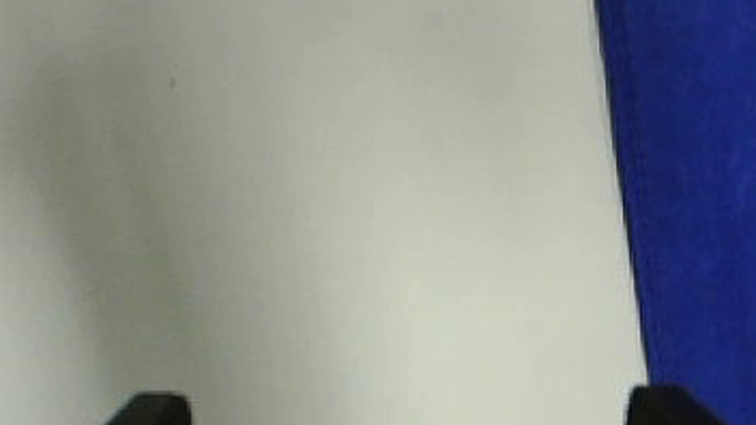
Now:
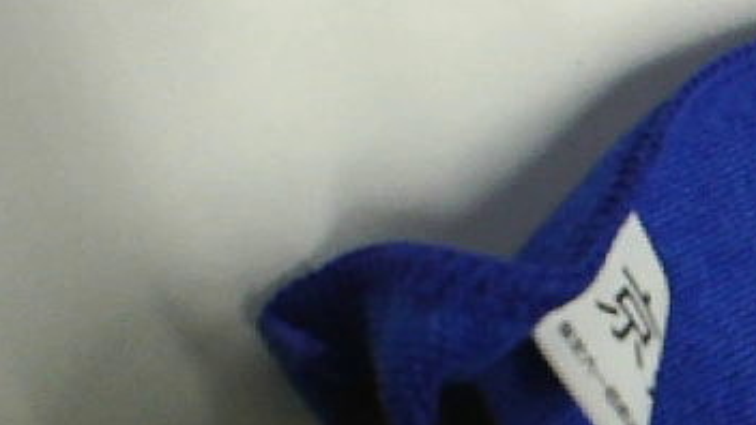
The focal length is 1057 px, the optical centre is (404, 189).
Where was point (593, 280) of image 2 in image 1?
out of view
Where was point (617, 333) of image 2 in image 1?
out of view
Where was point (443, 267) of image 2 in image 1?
out of view
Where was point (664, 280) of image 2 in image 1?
out of view
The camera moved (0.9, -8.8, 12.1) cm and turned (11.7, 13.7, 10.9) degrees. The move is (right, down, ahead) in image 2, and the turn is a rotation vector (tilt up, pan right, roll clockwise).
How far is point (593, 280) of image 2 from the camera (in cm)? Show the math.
Match in image 1: out of view, so can't triangulate
Depth by eye ≈ 12.6 cm
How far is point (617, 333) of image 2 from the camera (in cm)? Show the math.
Match in image 1: out of view, so can't triangulate
Depth by eye ≈ 13.0 cm
